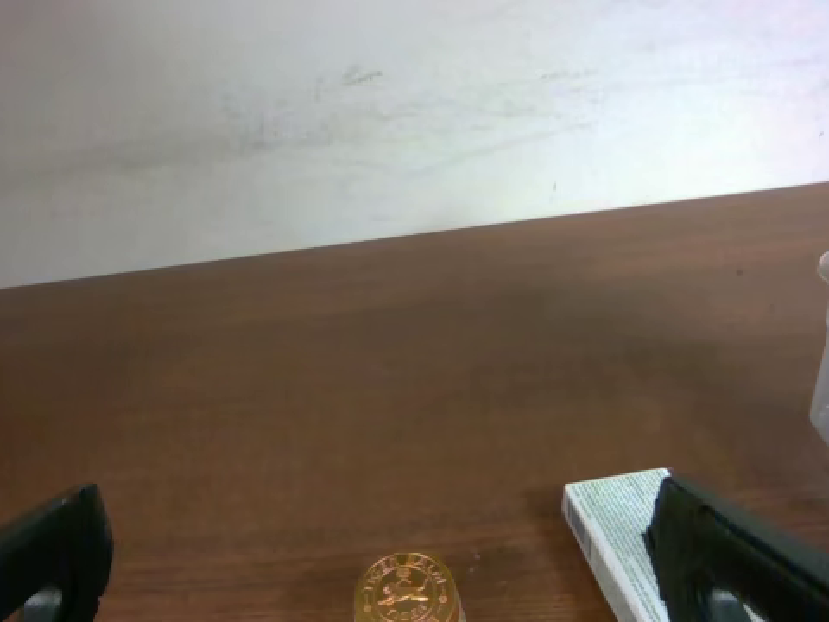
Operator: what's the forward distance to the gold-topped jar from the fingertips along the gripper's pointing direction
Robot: 7.0 centimetres.
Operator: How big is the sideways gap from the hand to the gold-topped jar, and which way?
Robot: Right by 0.9 centimetres.
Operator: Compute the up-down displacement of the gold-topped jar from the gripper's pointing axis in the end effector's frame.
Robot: Down by 11.0 centimetres.
